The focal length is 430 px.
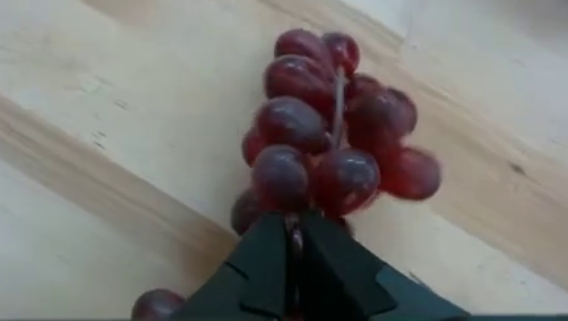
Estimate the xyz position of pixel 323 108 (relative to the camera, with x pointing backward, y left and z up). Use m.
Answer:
(-0.132, -0.012, 0.016)

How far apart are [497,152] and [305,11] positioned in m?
0.091

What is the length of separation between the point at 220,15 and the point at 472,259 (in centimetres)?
12.9

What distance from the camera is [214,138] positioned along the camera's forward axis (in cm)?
15.4

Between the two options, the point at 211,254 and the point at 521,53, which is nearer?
the point at 211,254

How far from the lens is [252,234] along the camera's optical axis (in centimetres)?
9.0

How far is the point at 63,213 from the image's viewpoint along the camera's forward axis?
0.143 meters

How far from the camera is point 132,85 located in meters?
0.155

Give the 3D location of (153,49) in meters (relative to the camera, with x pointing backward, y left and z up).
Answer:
(-0.159, 0.049, 0.042)

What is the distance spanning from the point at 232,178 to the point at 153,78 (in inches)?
1.87

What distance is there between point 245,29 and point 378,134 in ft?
0.230

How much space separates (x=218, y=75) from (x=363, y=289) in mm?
112

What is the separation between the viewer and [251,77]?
161 millimetres

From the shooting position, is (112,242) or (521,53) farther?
(521,53)

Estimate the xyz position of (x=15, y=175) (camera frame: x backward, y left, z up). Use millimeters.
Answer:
(-144, 94, -5)

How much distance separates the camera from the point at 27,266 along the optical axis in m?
0.138

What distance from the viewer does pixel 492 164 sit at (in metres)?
0.165

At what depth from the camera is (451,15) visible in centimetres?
17.5

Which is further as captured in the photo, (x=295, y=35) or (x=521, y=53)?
(x=521, y=53)

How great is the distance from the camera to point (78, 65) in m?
0.154

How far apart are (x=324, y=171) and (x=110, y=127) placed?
8.2 cm
